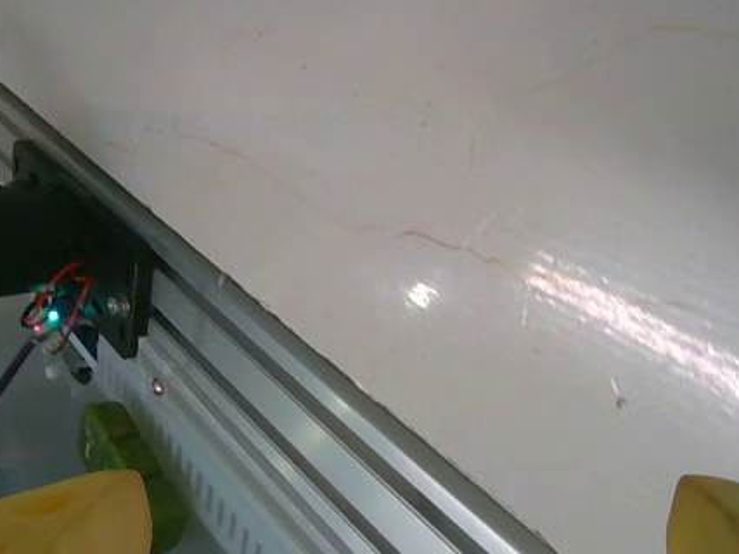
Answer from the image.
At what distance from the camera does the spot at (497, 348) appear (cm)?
20.3 cm.
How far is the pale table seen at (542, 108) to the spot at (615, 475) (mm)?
100 mm.
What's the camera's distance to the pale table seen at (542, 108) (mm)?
180 mm.
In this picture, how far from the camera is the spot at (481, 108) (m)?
0.195 m.
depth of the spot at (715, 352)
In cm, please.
15.5 cm.
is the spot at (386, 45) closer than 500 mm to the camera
Yes.
